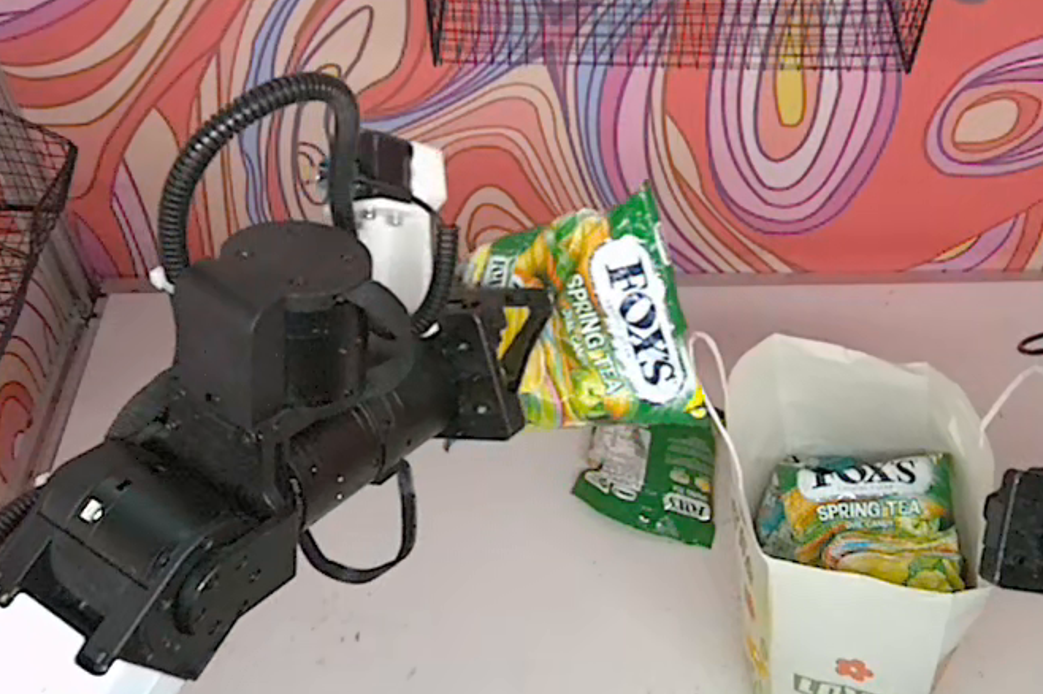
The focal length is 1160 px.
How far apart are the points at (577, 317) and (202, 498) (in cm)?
24.5
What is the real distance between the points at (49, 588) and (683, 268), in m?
0.941
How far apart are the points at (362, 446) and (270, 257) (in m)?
0.094
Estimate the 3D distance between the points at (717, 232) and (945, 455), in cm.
48.0
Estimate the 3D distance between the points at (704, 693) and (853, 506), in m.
0.228
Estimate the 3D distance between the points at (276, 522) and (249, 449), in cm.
2.9
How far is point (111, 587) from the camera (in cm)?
40.6
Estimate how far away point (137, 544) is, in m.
0.410
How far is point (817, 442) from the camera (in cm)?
93.8
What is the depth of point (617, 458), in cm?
103.6
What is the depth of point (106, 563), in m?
0.411
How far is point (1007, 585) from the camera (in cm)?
62.8
